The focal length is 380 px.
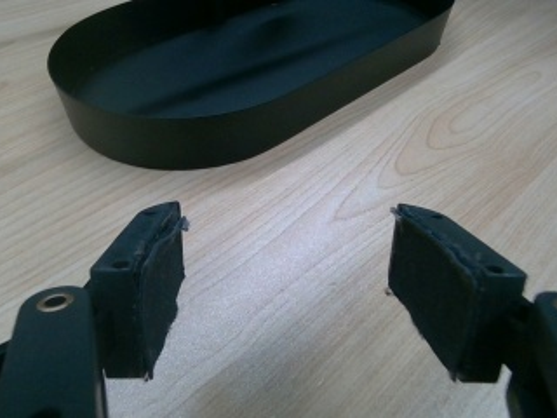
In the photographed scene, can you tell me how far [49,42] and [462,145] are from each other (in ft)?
0.967

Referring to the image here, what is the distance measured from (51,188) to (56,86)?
5.1cm

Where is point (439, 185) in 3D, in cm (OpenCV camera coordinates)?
(7.7, -1.1, 18.6)

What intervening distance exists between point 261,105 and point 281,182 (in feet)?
0.122

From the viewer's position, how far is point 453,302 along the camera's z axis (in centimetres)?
7.6

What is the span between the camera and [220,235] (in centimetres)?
16.0

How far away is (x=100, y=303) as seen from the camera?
68 millimetres

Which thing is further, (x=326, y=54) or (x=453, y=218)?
(x=326, y=54)

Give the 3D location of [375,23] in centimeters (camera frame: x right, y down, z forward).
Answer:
(7.7, -14.9, 30.8)

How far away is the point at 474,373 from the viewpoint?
0.074 m

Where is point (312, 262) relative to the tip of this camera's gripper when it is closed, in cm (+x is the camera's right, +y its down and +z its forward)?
(1.2, 1.4, 3.9)

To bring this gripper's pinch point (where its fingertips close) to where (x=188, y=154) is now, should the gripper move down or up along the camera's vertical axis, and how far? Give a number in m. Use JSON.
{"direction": "up", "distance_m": 0.034}

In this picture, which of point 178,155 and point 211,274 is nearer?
point 211,274

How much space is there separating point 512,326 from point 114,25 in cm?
27.2

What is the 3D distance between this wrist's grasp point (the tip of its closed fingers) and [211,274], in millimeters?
47

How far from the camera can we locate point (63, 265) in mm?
145

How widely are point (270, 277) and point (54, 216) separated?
3.97 inches

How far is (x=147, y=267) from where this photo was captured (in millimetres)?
72

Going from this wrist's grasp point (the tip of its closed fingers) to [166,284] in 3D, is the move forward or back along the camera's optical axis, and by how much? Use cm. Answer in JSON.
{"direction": "back", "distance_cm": 3.0}

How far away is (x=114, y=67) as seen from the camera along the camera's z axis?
9.66 inches

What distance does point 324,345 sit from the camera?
130 mm

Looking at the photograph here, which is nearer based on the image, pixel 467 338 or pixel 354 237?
pixel 467 338

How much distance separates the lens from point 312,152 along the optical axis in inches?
7.86

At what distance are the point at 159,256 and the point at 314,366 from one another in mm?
73

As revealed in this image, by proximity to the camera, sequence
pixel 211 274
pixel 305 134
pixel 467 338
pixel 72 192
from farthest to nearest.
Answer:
pixel 305 134
pixel 72 192
pixel 211 274
pixel 467 338

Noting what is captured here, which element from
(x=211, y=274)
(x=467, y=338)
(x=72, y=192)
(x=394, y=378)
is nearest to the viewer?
(x=467, y=338)

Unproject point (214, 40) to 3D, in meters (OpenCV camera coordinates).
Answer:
(-0.047, -0.125, 0.277)
